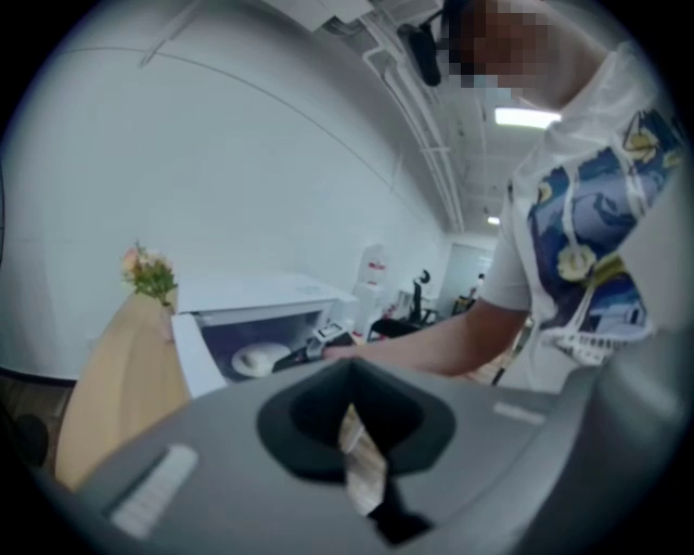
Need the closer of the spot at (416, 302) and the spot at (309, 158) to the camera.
The spot at (309, 158)
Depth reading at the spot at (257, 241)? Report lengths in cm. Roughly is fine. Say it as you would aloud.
Ninety-eight centimetres
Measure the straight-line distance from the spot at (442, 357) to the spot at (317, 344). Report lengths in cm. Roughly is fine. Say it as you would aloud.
Twenty-four centimetres
